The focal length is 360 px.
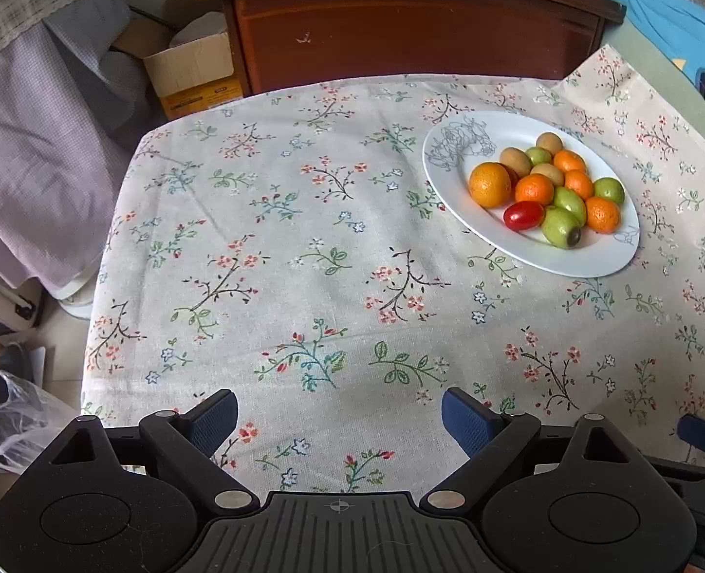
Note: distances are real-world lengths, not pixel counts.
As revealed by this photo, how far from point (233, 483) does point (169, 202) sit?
283 mm

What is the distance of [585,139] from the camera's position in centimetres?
32.3

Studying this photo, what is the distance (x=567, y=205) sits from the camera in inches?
9.44

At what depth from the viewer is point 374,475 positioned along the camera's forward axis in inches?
6.68

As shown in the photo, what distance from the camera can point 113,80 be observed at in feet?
1.147

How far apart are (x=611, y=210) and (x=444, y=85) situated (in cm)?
23.7

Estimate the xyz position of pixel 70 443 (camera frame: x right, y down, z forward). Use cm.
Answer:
(-7.3, 4.0, 6.6)

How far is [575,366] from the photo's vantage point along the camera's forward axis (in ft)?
0.647

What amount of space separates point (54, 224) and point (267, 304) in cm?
44.3

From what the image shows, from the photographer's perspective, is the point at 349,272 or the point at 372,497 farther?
the point at 349,272

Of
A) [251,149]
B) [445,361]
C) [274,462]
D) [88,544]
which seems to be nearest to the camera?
[88,544]

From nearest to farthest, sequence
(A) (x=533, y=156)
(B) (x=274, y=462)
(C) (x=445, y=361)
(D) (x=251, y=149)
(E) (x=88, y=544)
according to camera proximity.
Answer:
1. (E) (x=88, y=544)
2. (B) (x=274, y=462)
3. (C) (x=445, y=361)
4. (A) (x=533, y=156)
5. (D) (x=251, y=149)

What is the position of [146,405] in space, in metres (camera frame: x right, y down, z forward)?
(-0.125, 0.071, 0.187)

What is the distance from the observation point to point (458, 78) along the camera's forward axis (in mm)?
372

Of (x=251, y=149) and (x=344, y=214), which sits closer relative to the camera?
(x=344, y=214)

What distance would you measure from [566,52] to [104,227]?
0.710 metres

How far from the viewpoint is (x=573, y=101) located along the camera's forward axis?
14.73 inches

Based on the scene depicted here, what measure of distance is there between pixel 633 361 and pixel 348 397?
0.661 ft

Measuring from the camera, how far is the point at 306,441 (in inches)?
7.11

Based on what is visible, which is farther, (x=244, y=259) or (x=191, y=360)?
(x=244, y=259)

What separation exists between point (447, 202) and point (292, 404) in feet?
0.564

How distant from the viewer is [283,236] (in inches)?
10.20

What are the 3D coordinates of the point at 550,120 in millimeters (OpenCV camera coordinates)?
(232, -198, 349)
